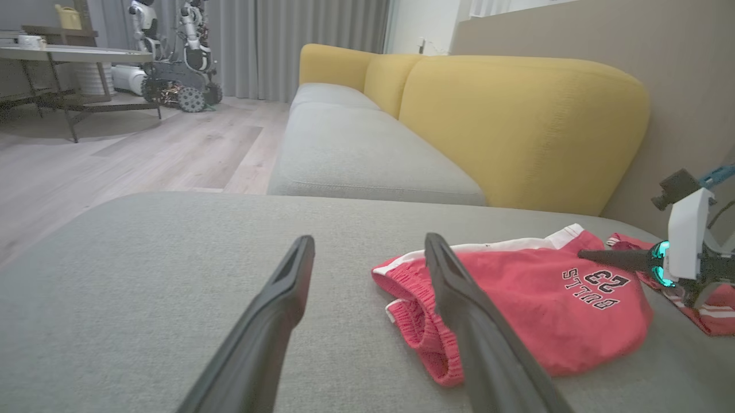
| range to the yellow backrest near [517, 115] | 717 mm |
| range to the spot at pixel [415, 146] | 961 mm |
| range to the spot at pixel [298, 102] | 1646 mm |
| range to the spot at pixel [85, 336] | 211 mm |
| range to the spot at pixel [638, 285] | 290 mm |
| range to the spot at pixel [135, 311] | 236 mm |
